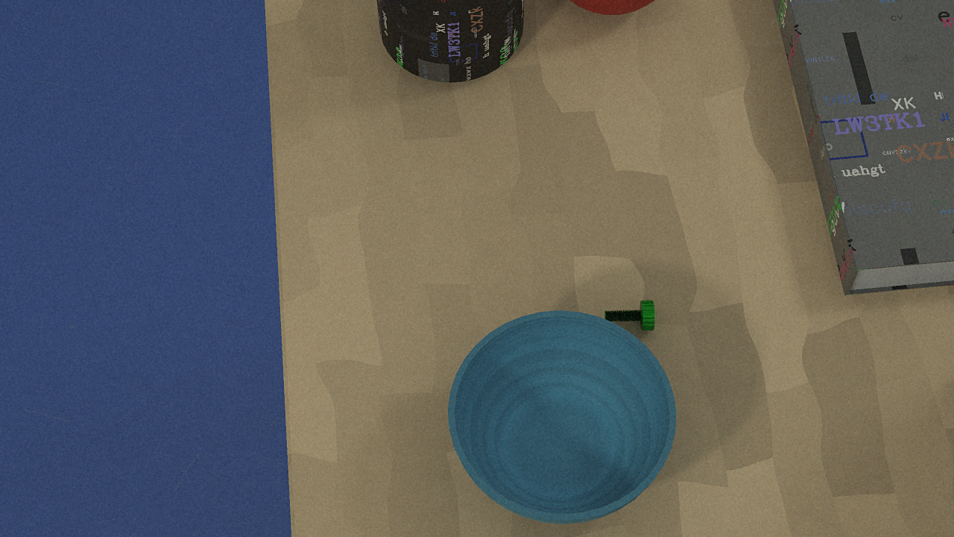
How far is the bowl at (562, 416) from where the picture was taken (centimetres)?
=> 72.7
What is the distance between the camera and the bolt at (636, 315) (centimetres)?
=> 74.6
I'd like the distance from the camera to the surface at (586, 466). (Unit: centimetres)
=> 71.4
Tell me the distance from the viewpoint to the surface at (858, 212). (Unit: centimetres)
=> 75.3
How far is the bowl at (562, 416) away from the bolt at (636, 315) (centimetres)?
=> 6.2
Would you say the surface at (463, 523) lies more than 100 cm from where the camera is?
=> no
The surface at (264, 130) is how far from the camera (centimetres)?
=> 159.0
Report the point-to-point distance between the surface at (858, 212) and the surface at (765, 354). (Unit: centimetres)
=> 8.3
